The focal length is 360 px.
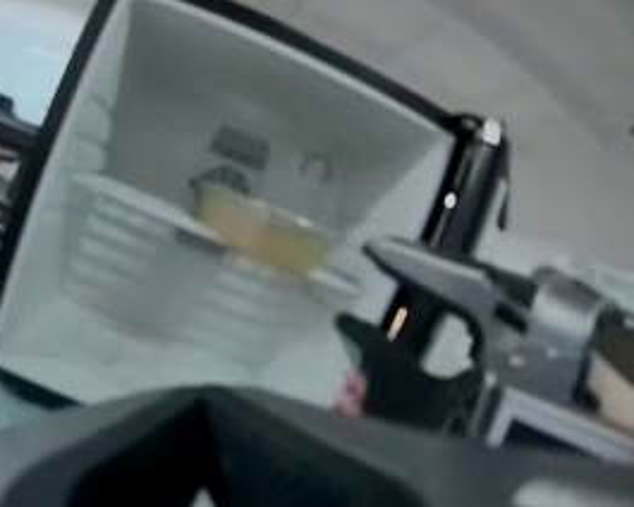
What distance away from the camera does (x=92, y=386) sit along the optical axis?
1.077 ft

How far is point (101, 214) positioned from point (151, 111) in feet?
0.56

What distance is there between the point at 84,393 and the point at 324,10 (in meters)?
3.89

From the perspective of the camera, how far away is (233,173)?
508 millimetres

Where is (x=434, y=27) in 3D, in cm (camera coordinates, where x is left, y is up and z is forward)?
(-120.8, 203.7, 308.5)

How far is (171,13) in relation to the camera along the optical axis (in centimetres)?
27.1

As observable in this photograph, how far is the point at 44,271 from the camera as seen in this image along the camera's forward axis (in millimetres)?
331

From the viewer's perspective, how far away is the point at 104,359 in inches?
14.96

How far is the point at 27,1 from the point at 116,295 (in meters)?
4.59

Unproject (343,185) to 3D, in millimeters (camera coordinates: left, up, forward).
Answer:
(-43, 106, 573)

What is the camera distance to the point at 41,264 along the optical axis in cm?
31.7

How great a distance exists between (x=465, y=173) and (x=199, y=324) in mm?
416

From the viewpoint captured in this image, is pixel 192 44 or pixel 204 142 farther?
pixel 204 142

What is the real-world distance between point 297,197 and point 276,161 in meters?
0.07

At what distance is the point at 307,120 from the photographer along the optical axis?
448mm

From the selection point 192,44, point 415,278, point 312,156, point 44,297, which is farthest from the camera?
point 312,156

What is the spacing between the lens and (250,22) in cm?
29.4

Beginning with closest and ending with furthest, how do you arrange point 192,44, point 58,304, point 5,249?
point 5,249 → point 192,44 → point 58,304

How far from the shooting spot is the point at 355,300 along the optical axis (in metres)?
0.44

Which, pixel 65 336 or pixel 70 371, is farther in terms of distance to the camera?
pixel 65 336

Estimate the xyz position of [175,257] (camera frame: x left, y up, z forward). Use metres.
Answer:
(0.206, -0.008, 0.505)

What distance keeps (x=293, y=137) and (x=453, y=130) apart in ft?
0.75

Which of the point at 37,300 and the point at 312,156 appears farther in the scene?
the point at 312,156
